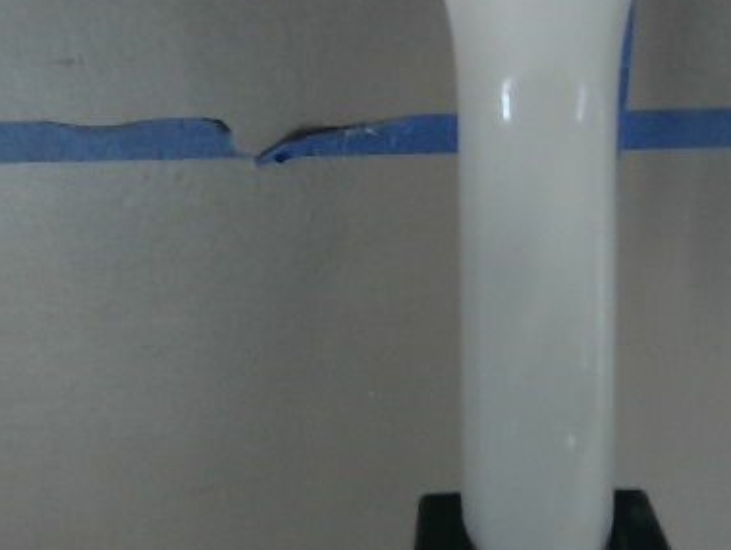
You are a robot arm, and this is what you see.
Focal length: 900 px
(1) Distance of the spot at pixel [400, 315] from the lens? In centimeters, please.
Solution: 23.0 centimeters
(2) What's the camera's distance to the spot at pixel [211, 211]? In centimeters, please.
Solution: 21.4 centimeters
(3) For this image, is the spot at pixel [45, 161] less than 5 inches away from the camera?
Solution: no
